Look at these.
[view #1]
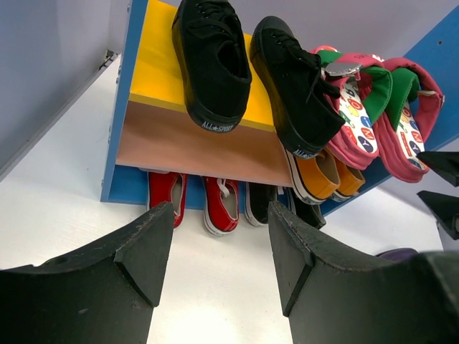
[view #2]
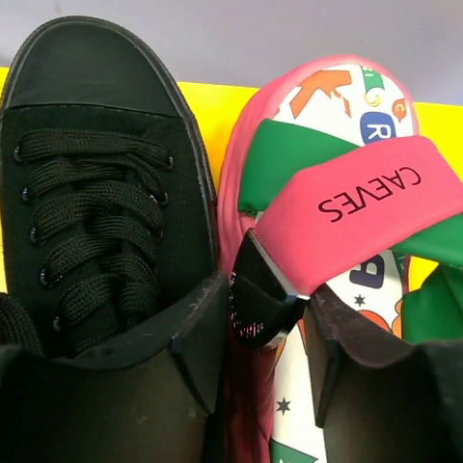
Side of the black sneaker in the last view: left.
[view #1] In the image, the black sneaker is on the right.
